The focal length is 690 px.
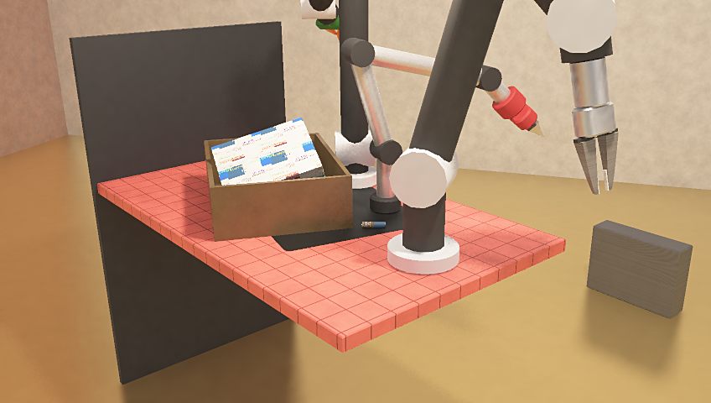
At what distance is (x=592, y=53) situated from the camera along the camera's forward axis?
1.11 metres

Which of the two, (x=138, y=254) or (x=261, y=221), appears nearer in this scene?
(x=261, y=221)

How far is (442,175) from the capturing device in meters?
1.22

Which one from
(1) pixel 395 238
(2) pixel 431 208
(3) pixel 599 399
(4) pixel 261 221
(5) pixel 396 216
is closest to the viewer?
(2) pixel 431 208

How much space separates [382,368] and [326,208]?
0.81m

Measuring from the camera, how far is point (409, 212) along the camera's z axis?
4.224 ft

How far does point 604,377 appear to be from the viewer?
2.05m

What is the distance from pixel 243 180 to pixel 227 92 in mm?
598

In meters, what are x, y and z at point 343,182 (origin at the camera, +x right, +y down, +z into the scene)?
(-0.026, -0.040, 1.474)

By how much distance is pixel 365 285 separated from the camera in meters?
1.25

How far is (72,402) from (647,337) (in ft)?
5.89

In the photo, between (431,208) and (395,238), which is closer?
(431,208)

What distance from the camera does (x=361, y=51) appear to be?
1447 mm

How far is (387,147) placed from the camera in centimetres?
154.1

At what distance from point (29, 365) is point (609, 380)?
1773 millimetres

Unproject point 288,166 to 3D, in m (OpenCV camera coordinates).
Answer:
(-0.147, -0.077, 1.514)

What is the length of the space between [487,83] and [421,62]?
187 millimetres

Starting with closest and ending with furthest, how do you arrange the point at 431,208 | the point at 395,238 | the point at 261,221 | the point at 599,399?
the point at 431,208 → the point at 395,238 → the point at 261,221 → the point at 599,399

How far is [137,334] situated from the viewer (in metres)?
2.03

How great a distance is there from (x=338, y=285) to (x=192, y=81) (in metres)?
0.95

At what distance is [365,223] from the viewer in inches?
59.22

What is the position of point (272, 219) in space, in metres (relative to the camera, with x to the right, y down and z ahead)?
(-0.178, 0.038, 1.464)
